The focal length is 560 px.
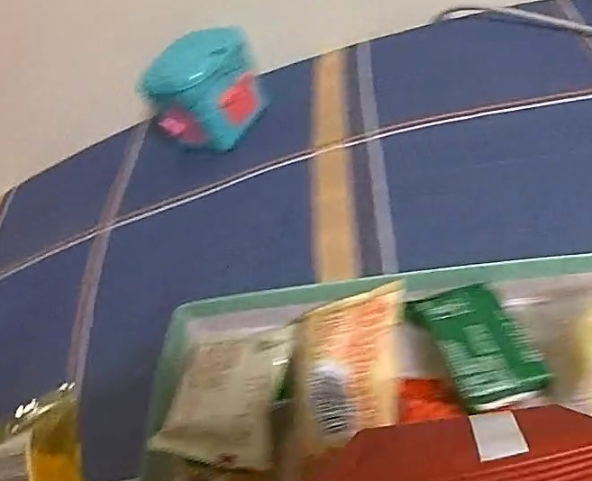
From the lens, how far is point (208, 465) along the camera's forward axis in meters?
0.259

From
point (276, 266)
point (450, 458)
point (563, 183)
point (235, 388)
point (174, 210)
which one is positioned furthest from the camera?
point (174, 210)

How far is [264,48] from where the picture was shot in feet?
1.740

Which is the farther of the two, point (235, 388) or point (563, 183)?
point (563, 183)

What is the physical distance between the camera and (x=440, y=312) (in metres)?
0.261

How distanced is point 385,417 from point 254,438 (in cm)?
6.2

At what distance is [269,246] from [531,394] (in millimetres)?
210

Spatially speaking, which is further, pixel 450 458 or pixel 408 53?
pixel 408 53

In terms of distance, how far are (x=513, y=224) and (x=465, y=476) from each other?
0.864 feet

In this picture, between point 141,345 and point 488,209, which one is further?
point 141,345

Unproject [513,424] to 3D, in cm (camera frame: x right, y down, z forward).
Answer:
(3.9, 3.4, 9.2)

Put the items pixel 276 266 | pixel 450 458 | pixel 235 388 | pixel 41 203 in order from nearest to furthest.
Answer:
pixel 450 458, pixel 235 388, pixel 276 266, pixel 41 203

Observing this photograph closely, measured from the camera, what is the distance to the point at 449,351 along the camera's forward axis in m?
0.239

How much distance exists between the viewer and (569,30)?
429mm

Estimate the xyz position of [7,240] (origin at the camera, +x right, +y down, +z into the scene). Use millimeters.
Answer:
(-319, -11, 548)

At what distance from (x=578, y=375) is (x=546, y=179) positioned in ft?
0.528

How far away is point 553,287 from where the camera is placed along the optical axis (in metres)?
0.267

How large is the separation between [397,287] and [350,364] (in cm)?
4.8

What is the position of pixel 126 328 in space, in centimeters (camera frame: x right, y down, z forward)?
(-12.5, 5.8, 38.6)

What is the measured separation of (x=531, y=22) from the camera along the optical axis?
1.487 feet

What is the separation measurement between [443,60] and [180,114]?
22.6 centimetres

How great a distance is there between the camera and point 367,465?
90 millimetres

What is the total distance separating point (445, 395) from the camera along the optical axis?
9.89 inches
